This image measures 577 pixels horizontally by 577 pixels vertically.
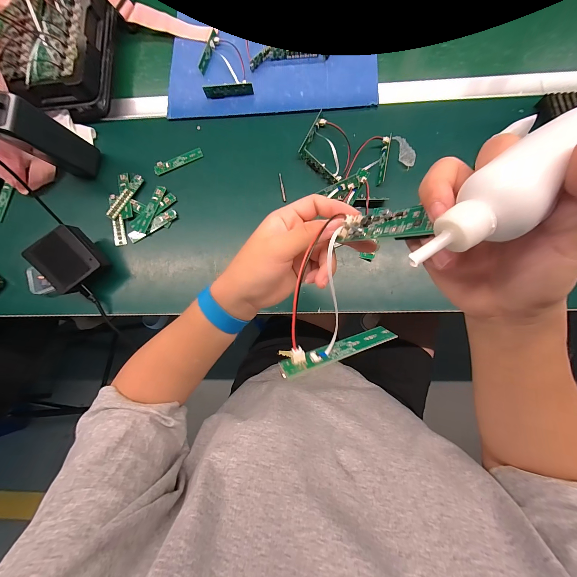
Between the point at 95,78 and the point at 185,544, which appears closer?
the point at 185,544

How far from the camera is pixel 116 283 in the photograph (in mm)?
408

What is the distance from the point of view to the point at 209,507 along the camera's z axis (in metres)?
0.19

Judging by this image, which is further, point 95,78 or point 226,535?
point 95,78

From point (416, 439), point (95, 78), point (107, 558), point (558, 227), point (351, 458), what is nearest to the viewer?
point (558, 227)

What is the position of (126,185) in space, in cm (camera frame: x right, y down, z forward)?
(-27.0, -17.1, 41.9)

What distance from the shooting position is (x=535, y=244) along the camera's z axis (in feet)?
0.42

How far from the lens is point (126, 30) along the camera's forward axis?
0.49 meters

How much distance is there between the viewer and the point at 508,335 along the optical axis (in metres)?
0.17

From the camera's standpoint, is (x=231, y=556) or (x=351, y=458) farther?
(x=351, y=458)

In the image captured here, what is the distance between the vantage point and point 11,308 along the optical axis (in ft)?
1.26

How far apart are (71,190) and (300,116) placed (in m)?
0.41

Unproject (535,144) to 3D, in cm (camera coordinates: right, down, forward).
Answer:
(10.9, -6.4, 11.1)

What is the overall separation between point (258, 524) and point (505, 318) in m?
0.23

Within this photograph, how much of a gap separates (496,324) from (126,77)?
0.72 m

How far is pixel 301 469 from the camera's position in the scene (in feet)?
0.70

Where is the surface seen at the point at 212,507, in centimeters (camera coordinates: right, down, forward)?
(-5.7, 16.4, 18.8)

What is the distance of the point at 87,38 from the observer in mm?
412

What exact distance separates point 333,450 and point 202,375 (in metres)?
0.16

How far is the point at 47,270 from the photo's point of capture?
1.182 ft

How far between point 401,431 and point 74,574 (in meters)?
0.29

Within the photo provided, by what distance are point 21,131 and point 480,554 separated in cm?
63.2

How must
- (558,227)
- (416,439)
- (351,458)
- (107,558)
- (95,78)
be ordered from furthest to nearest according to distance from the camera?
(95,78)
(416,439)
(351,458)
(107,558)
(558,227)
